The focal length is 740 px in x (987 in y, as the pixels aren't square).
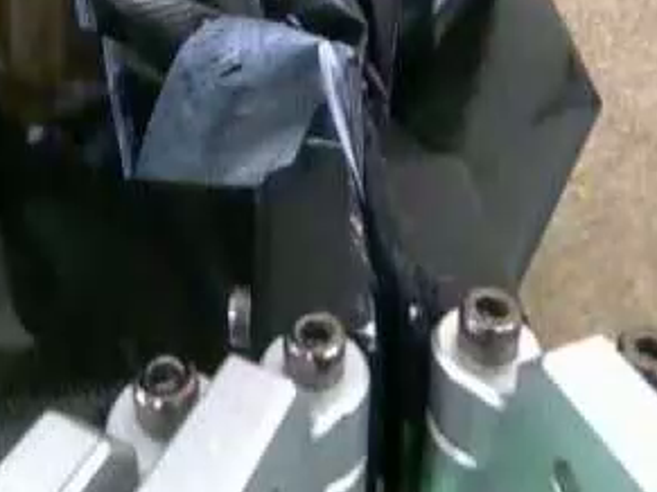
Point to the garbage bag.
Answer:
(233,73)

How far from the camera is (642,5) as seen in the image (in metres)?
0.483

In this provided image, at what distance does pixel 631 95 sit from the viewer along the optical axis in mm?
468

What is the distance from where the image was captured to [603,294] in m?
0.435

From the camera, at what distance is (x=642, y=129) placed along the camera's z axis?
0.460 metres
